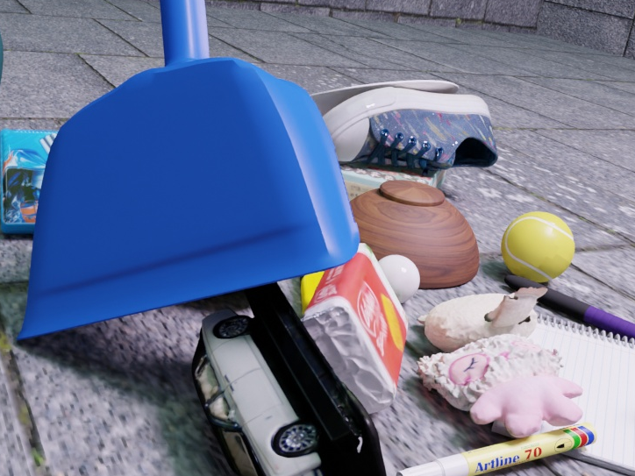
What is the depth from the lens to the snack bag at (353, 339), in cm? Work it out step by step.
Opposite edges: (310, 273), (388, 407)
Actual span across the view ≈ 10.2 cm
Span in pixels = √((388 − 310)² + (407 − 273)²) = 155 px
Focal length ≈ 800 px
Depth = focal length × actual span ÷ span in pixels = 800 × 10.2 ÷ 155 = 52.6 cm
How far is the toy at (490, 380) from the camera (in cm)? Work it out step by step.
Opposite edges: (425, 385), (580, 386)
Actual span across the view ≈ 9.7 cm
Span in pixels = √((580 − 425)² + (386 − 385)²) = 155 px
Depth = focal length × actual span ÷ span in pixels = 800 × 9.7 ÷ 155 = 50.1 cm
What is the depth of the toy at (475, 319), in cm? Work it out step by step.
Opposite edges: (418, 318), (543, 295)
Actual span across the view ≈ 9.3 cm
Span in pixels = √((543 − 418)² + (318 − 295)²) = 127 px
Depth = focal length × actual span ÷ span in pixels = 800 × 9.3 ÷ 127 = 58.6 cm
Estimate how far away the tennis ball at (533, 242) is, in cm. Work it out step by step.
Opposite edges: (500, 246), (575, 246)
Actual span across the view ≈ 6.8 cm
Span in pixels = 575 − 500 = 75 px
Depth = focal length × actual span ÷ span in pixels = 800 × 6.8 ÷ 75 = 72.5 cm
